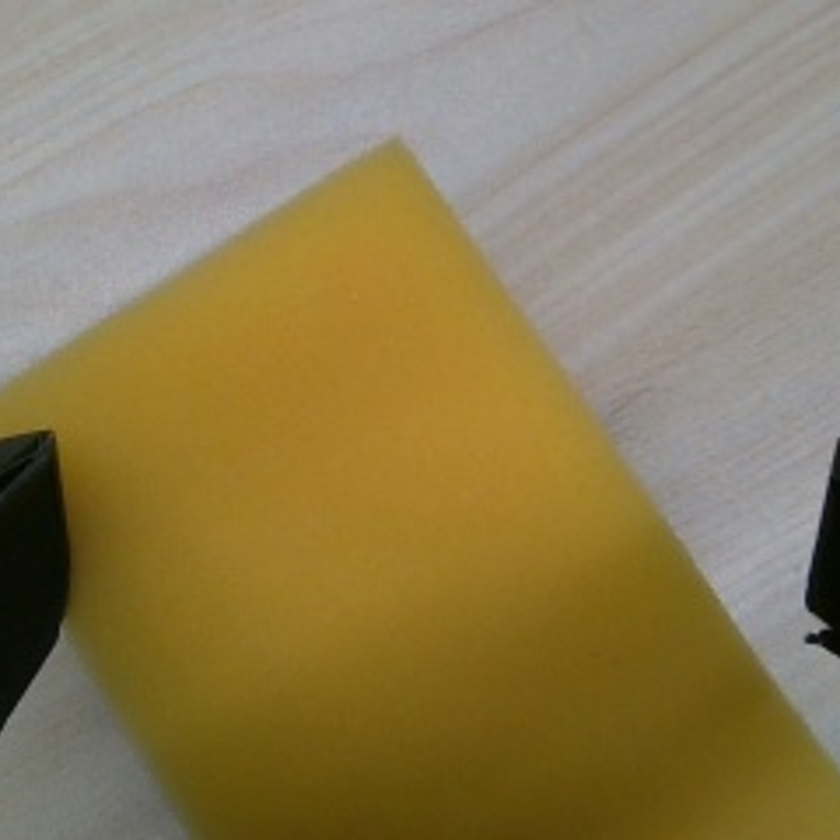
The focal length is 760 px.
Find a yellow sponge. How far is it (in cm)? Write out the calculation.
Position in the image: (414, 649)
Edges: (169, 788), (635, 484)
Span in the image = sqrt((635 - 169)^2 + (788 - 484)^2) = 556 px
Physical span: about 8.4 cm
Distance from the camera = focal length * physical span / span in the image = 760 * 8.4 / 556 = 11.5 cm
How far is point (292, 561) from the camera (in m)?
0.107
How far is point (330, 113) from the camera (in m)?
0.135
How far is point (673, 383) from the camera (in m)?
0.134
